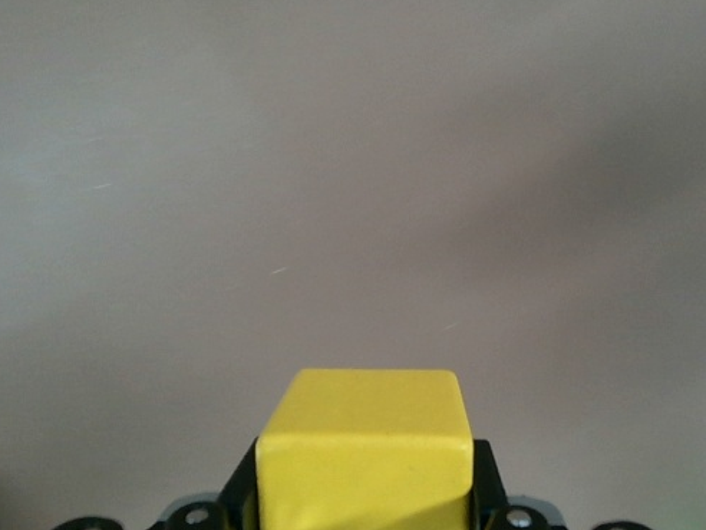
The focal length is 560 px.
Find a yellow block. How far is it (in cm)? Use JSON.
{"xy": [362, 451], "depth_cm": 12.8}
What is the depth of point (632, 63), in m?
0.44
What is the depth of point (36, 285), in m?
0.43
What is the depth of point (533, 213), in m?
0.46
